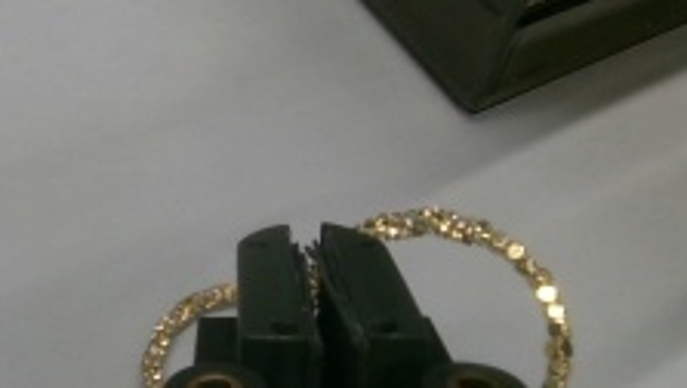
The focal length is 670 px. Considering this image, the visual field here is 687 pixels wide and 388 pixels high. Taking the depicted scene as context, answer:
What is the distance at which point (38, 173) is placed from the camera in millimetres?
174

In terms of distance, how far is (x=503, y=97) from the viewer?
21.4 centimetres

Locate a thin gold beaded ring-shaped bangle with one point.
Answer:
(531, 272)

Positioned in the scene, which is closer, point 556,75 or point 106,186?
point 106,186

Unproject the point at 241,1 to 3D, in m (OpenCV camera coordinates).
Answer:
(-0.035, -0.065, 0.227)

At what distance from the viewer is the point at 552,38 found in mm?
202

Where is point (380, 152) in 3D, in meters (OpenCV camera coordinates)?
(0.010, -0.012, 0.200)

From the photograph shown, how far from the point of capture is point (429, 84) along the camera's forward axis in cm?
21.9

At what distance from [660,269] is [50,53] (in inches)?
7.35

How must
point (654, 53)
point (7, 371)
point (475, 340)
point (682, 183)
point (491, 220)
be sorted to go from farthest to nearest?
point (654, 53), point (682, 183), point (491, 220), point (475, 340), point (7, 371)

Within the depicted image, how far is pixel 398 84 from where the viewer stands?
217 millimetres

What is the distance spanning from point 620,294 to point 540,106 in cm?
6.5

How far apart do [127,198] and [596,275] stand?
0.416 ft

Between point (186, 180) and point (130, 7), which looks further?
point (130, 7)

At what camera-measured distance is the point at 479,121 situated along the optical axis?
0.703 ft

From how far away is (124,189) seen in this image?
0.579ft

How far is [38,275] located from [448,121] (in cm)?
12.7

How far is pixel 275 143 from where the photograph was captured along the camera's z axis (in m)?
0.195
